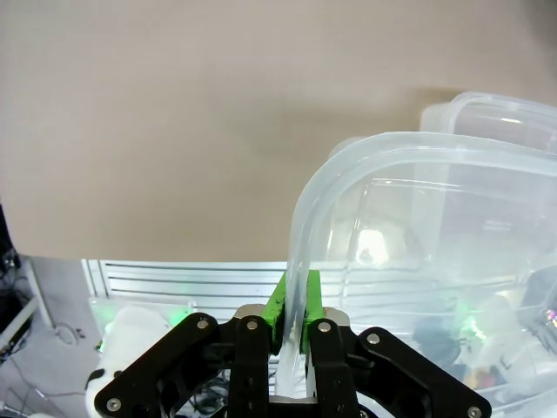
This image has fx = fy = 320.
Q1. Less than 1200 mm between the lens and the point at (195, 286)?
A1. Yep.

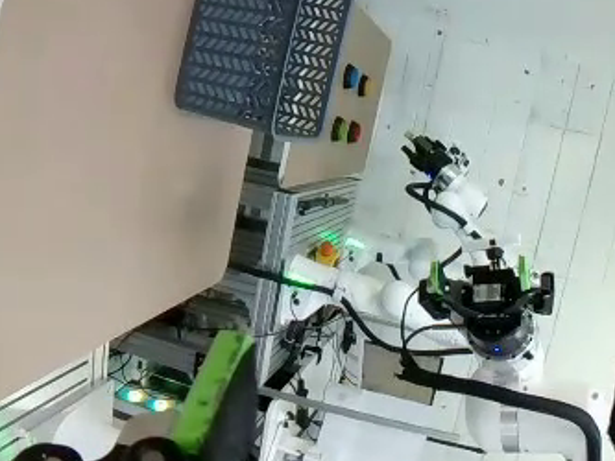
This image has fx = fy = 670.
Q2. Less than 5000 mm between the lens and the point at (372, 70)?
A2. Yep.

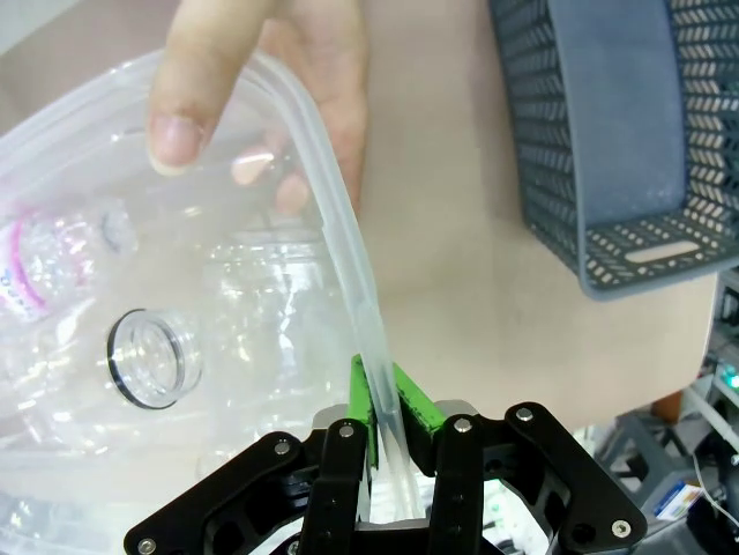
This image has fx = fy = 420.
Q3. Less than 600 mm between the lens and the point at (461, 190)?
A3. Yep.

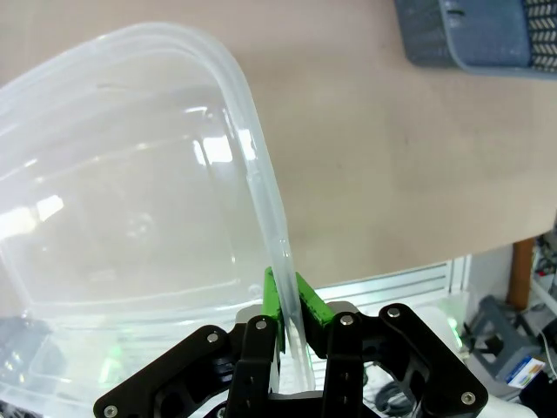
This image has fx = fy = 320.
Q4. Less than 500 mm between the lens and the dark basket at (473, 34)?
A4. Yep.

